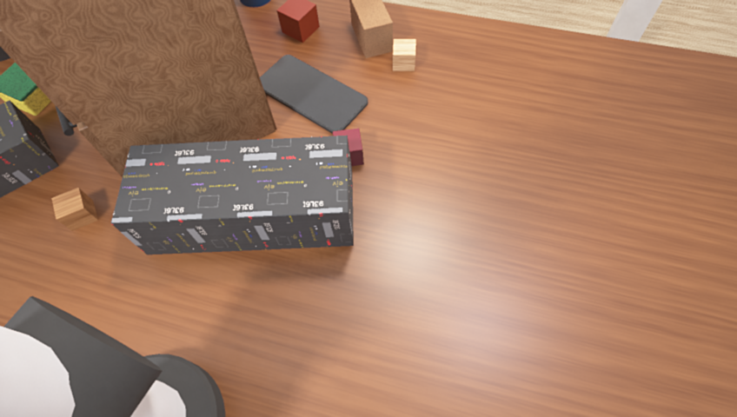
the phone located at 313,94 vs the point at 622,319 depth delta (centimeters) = 15.6
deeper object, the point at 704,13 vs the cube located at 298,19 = point at 704,13
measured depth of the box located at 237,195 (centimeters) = 50.3
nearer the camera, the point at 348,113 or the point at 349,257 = point at 349,257
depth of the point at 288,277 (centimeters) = 54.8
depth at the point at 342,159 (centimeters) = 52.0
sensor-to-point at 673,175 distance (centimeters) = 59.2
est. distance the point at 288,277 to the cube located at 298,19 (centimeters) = 38.1
